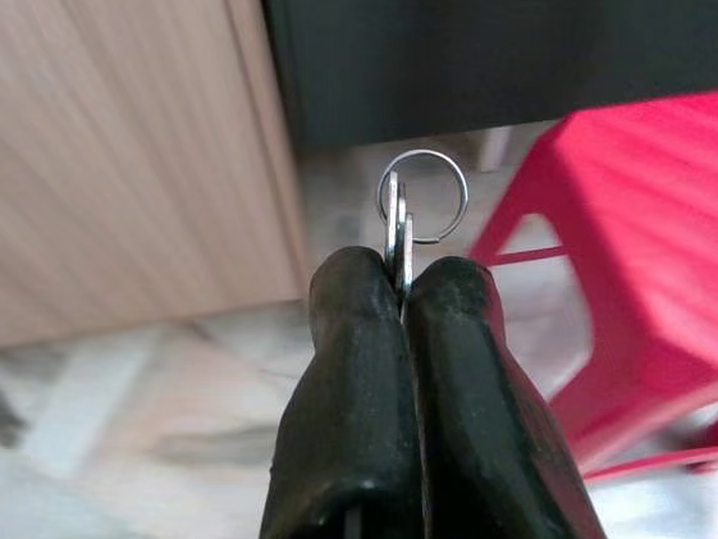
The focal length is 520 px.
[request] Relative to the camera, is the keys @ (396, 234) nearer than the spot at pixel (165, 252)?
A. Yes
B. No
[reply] A. Yes
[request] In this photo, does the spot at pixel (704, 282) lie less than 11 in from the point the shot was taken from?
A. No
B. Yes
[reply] A. No
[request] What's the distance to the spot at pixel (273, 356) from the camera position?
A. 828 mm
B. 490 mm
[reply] A. 828 mm
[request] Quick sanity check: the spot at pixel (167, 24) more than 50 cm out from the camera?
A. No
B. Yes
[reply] A. No
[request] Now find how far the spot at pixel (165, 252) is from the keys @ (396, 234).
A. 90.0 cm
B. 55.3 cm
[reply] B. 55.3 cm
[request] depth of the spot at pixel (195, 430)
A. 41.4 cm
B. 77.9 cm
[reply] B. 77.9 cm
